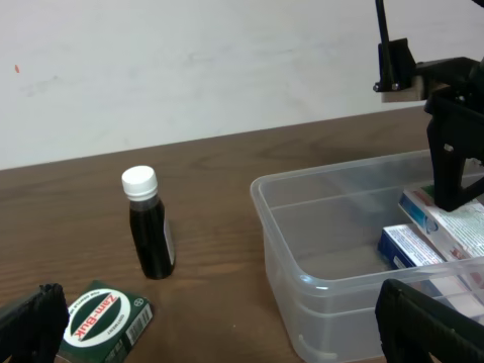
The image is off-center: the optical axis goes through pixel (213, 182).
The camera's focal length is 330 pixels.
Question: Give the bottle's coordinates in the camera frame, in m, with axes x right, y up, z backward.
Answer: -0.059, -0.036, -0.299

